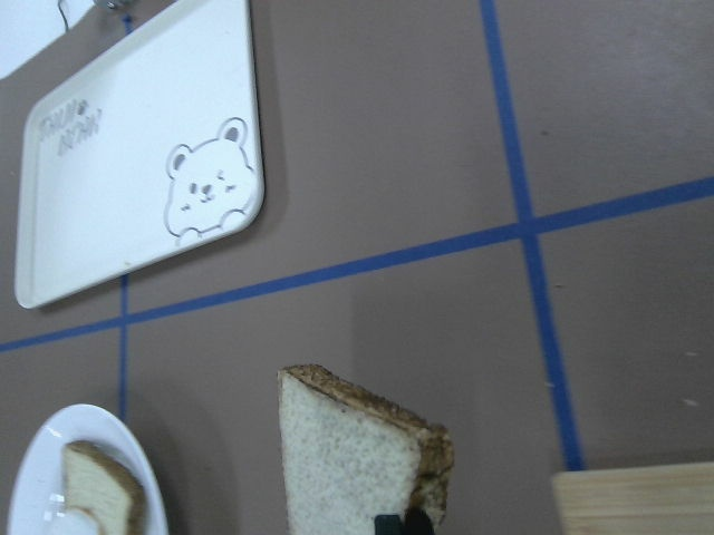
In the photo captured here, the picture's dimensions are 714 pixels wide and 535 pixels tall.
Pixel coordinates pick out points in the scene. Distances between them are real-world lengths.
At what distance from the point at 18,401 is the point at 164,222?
291mm

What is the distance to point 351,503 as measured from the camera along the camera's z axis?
0.608 feet

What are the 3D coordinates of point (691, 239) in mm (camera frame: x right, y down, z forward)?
(177, -14, 272)

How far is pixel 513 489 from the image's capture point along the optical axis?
29.3 centimetres

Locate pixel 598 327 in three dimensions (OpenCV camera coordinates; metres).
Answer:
(0.135, 0.034, 0.287)

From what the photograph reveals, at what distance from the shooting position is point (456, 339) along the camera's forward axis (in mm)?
328

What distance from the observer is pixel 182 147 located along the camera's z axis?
1.654ft

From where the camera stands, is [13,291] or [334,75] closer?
[334,75]

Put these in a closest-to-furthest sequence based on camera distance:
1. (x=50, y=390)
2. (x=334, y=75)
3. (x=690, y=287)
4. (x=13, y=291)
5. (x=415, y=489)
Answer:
(x=415, y=489), (x=690, y=287), (x=334, y=75), (x=50, y=390), (x=13, y=291)

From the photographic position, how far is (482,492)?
11.90 inches

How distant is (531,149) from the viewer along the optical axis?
32.6cm

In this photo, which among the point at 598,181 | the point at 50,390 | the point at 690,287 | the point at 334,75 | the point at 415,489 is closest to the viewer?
the point at 415,489

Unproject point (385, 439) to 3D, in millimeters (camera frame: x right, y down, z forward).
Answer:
(9, 59, 173)

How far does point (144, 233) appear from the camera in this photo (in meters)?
0.511

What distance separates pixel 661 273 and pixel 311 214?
24.3cm

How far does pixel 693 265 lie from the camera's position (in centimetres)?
27.0

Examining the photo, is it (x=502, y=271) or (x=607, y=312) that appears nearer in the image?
(x=607, y=312)

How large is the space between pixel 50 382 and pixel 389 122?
457 millimetres

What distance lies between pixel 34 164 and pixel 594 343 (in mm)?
678

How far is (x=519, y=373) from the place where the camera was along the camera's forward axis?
11.99 inches

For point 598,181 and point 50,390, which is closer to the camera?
point 598,181

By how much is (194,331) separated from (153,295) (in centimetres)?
7.0

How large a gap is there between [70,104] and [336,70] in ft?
1.302
